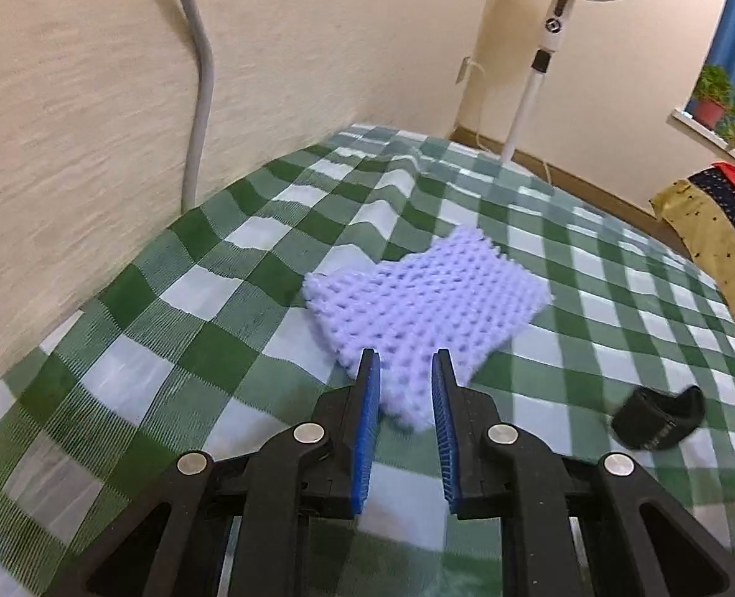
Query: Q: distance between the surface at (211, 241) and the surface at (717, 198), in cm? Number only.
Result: 99.8
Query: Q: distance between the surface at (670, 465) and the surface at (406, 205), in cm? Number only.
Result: 25.5
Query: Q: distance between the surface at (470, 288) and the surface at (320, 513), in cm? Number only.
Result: 16.8
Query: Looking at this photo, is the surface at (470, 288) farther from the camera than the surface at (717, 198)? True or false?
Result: False.
